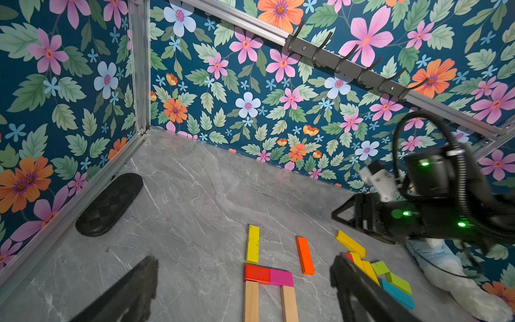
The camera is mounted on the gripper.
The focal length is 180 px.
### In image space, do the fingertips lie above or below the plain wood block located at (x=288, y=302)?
Above.

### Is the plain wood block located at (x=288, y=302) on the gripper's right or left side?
Right.

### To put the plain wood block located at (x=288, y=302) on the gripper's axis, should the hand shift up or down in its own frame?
Down.

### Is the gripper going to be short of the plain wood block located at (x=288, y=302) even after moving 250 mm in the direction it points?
No.

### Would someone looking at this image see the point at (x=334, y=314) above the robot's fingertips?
No.

